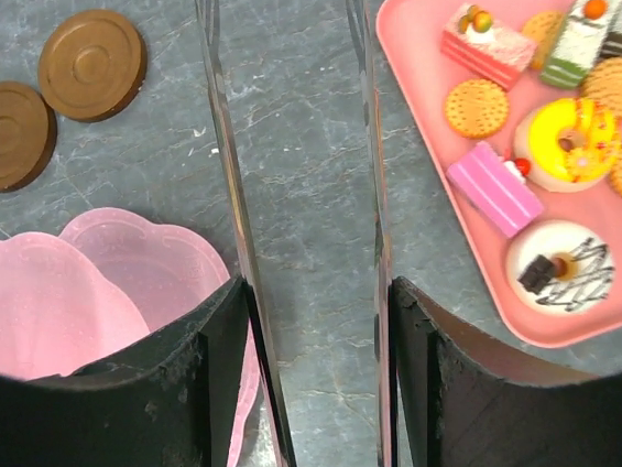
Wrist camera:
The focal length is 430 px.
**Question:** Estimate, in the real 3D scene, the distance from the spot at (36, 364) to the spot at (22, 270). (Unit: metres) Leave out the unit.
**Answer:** 0.059

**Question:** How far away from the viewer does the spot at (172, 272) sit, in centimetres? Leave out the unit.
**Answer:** 36.8

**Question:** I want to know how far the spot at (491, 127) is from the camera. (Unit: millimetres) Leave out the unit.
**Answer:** 324

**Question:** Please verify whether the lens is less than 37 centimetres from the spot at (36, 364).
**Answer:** yes

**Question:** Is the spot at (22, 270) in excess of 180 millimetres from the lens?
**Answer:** yes

